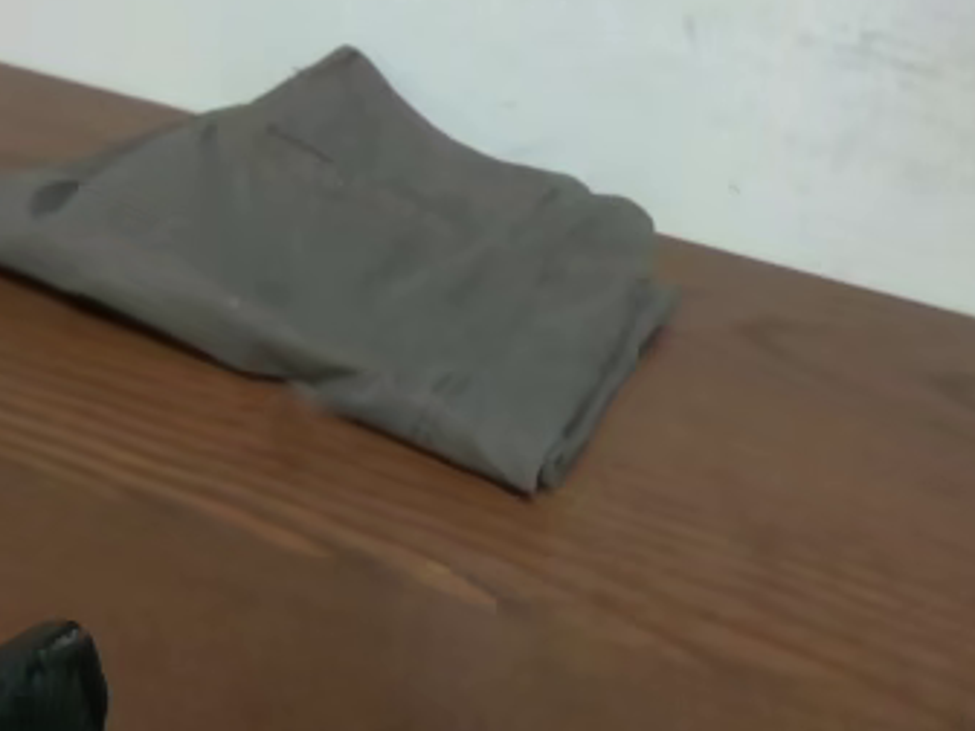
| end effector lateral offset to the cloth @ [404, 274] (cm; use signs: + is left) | 6.8 |
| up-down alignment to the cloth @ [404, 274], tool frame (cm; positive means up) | -9.6 |
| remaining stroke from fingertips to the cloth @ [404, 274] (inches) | 13.5 |
